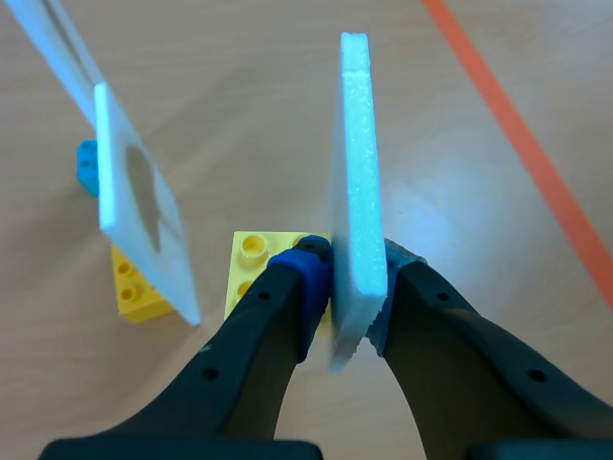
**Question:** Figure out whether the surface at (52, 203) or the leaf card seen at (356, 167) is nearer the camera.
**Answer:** The leaf card seen at (356, 167) is closer to the camera.

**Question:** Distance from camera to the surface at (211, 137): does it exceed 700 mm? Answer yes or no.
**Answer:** No

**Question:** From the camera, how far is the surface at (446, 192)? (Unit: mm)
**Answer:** About 261 mm from the camera.

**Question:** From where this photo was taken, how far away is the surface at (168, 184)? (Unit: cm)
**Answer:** Roughly 26.9 cm.

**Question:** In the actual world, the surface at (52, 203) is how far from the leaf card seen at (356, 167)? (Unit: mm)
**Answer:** Estimated: 253 mm.

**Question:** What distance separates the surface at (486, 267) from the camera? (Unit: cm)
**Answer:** Estimated at 23.4 cm.

